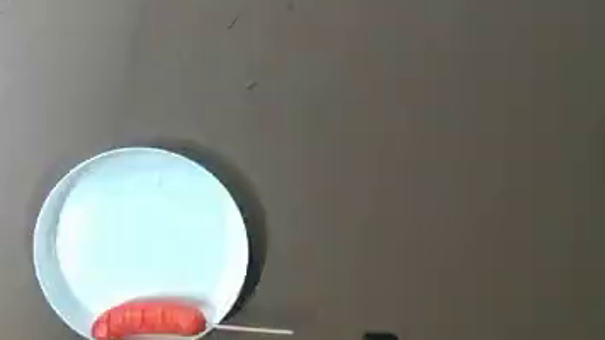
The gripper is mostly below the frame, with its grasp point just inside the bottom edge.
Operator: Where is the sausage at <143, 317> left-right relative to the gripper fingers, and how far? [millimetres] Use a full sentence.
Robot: To line the gripper up with the sausage at <143, 317>, it needs to move 48 mm to the left.
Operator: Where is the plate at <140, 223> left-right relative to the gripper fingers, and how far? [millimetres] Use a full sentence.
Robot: To line the gripper up with the plate at <140, 223>, it needs to move 52 mm to the left.
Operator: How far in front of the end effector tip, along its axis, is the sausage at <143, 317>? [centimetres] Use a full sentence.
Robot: Moving straight along its axis, the tool tip reaches the level of the sausage at <143, 317> after 38.9 cm.
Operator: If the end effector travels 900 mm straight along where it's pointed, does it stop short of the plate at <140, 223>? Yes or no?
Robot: no
